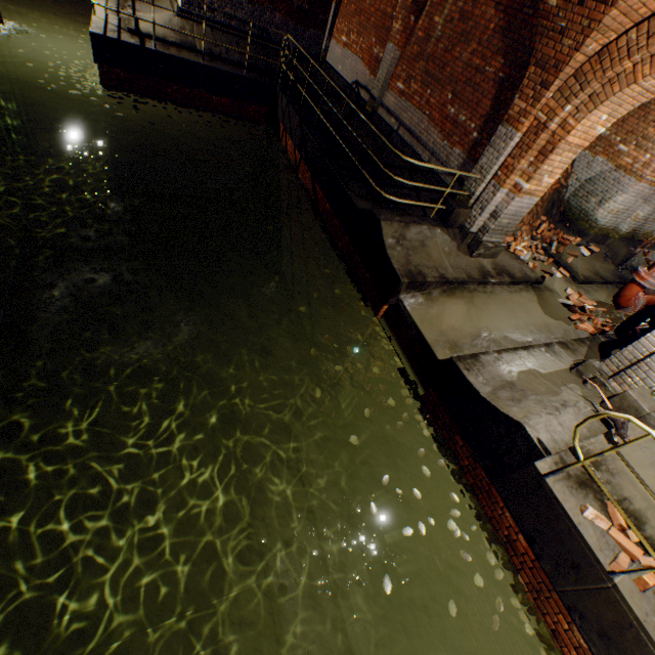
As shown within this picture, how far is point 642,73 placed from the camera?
4.63 meters

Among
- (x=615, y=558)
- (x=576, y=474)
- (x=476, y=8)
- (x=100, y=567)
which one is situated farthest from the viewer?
(x=476, y=8)

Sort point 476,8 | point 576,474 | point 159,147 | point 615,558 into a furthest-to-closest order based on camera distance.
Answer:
point 159,147, point 476,8, point 576,474, point 615,558

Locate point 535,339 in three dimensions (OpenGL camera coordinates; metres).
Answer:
(4.02, -0.23, -6.32)

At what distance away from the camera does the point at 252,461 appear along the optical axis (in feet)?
25.9

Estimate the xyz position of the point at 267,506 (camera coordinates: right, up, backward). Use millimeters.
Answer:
(-1348, -4020, -7371)

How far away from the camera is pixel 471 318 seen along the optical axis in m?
6.12

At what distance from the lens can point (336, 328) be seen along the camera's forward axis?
8.30 meters

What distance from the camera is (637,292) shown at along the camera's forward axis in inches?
185

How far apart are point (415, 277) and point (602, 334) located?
188 inches

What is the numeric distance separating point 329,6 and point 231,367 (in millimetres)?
12727

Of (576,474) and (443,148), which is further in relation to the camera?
(443,148)

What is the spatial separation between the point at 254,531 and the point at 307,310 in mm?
5709

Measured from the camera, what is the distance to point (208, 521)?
7043 millimetres

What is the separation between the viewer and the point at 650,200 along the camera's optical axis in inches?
369

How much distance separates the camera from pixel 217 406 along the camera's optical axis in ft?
28.1

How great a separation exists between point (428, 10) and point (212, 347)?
10243 millimetres

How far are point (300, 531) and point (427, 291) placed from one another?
230 inches

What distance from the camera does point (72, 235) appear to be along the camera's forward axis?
34.2 feet

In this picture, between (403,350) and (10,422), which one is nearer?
(403,350)

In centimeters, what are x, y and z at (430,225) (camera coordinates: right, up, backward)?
(217, 215, -692)

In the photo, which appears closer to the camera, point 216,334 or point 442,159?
point 442,159

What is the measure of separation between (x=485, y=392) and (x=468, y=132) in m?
5.81
